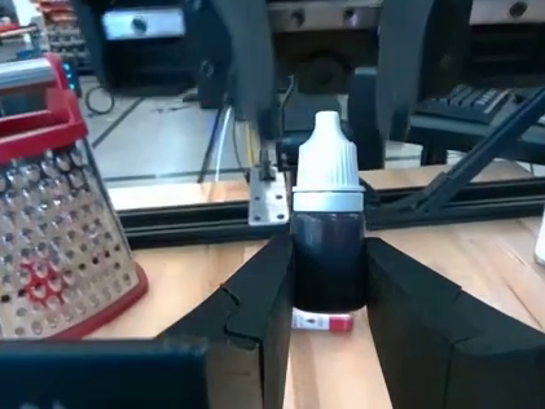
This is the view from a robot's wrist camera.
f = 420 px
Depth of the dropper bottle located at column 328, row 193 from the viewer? 9.8 cm
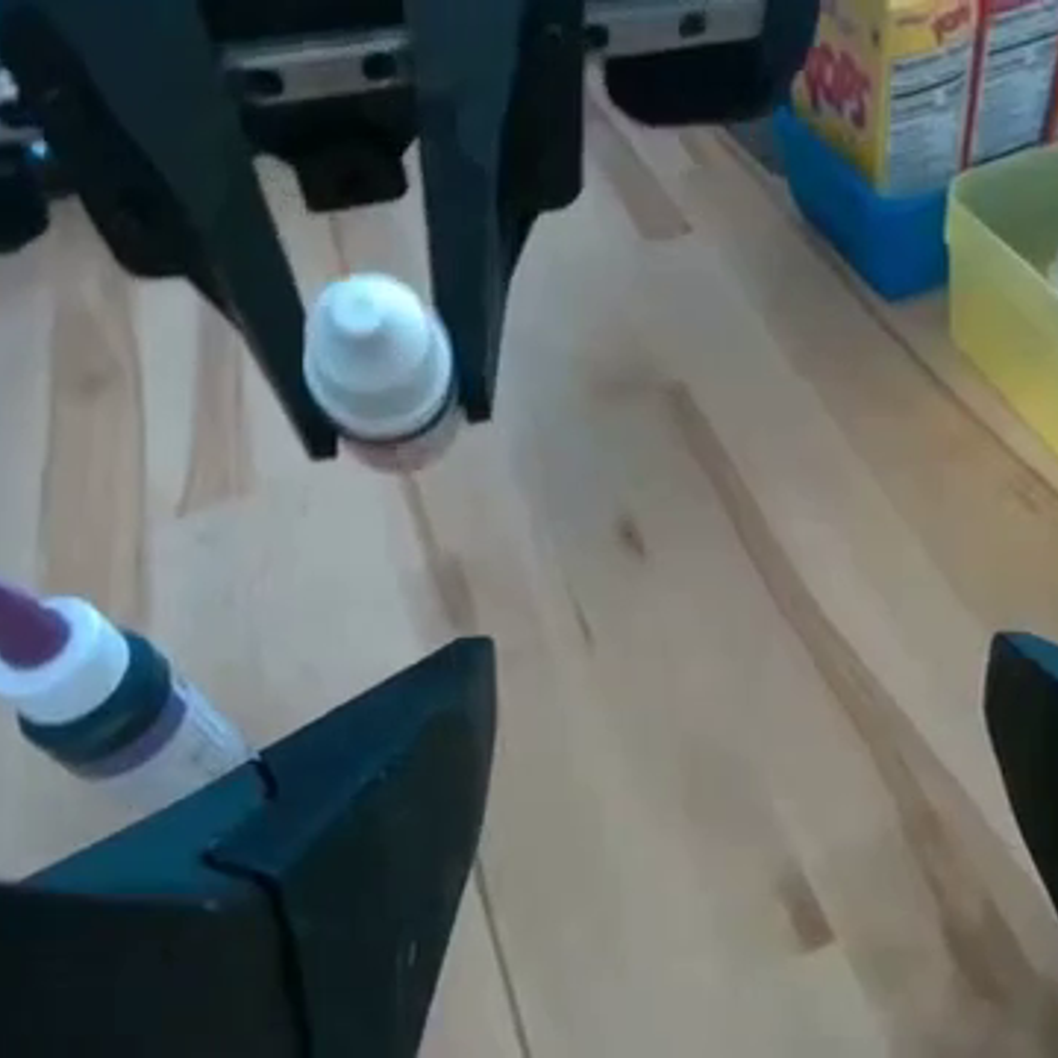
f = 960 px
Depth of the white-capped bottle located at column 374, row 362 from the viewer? 10.9 cm
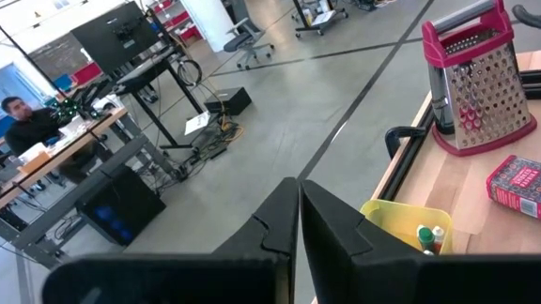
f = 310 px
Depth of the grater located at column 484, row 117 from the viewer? 50.8 cm
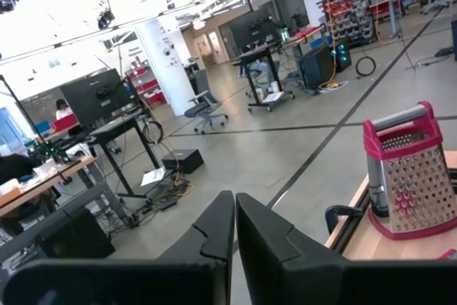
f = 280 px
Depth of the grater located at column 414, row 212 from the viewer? 51.8 cm
